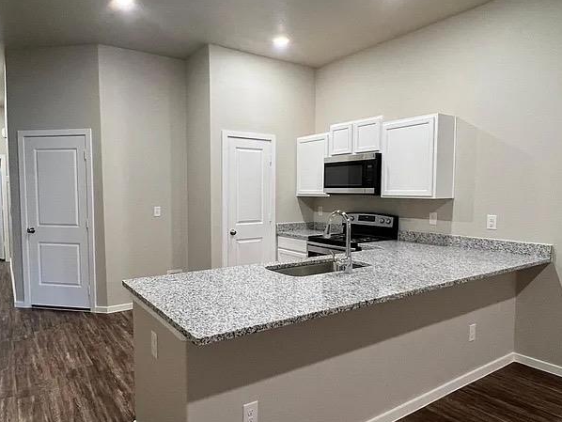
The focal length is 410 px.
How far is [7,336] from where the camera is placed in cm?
384

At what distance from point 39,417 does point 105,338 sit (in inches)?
53.6

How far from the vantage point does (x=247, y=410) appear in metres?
1.80

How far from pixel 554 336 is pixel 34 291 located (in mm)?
5264

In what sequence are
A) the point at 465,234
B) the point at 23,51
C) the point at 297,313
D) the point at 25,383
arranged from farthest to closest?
the point at 23,51
the point at 465,234
the point at 25,383
the point at 297,313

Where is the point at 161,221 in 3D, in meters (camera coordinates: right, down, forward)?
(-1.46, 0.13, 4.90)

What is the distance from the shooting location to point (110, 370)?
3.12 meters

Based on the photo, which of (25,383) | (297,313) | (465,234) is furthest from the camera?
(465,234)

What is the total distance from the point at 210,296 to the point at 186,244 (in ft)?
10.7

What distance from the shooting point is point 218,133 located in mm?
4462

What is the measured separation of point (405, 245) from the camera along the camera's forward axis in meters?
3.82

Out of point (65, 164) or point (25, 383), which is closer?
point (25, 383)

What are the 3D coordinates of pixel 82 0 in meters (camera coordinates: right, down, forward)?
(-1.65, -1.74, 3.35)

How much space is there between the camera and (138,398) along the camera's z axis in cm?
221

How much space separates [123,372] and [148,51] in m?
3.45

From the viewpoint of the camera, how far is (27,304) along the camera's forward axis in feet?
15.5

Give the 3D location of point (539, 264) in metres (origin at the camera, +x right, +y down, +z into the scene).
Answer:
(1.96, 0.41, 3.16)

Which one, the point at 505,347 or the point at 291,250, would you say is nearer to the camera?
the point at 505,347

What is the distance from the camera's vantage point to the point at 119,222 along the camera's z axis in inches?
183

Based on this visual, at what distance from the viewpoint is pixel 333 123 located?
5.07 metres

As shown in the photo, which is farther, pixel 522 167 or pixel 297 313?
pixel 522 167

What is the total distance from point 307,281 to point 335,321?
271 millimetres

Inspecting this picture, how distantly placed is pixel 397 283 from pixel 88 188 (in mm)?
3723
